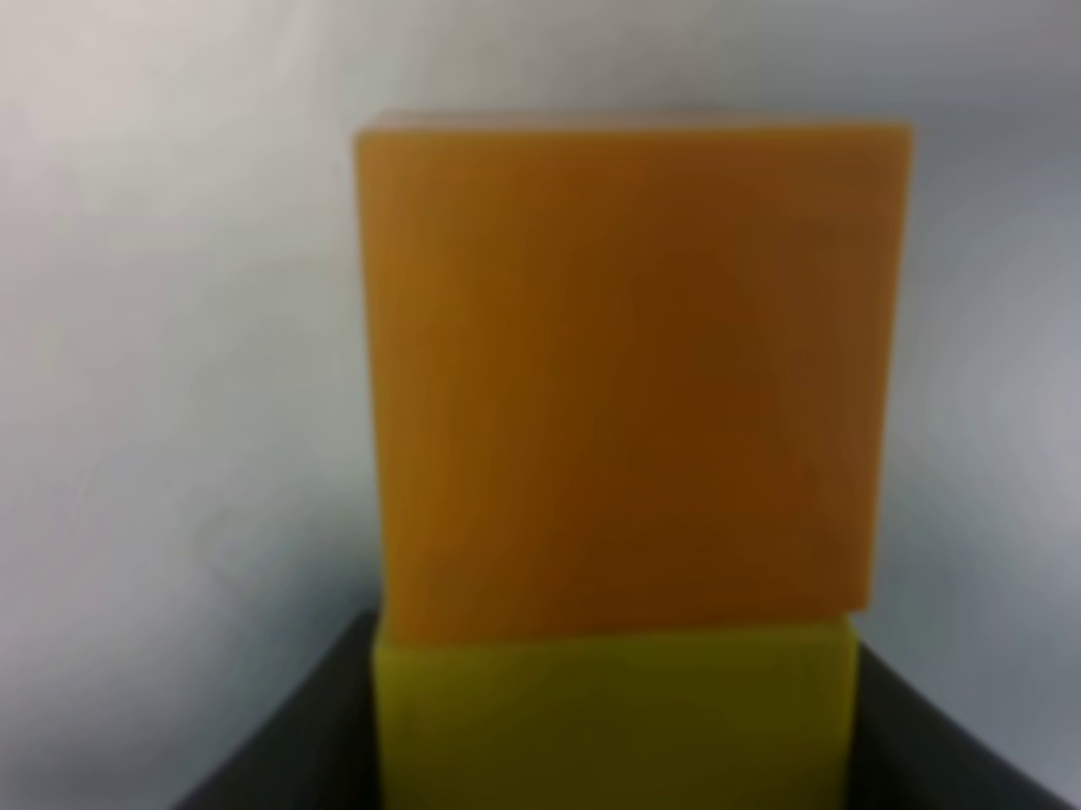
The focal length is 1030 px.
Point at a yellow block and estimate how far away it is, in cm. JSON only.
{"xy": [612, 718], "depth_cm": 10.3}
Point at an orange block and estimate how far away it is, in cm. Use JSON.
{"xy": [625, 361], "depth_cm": 9.2}
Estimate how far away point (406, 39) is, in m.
0.11
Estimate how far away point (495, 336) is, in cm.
9.1
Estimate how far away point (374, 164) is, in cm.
8.5
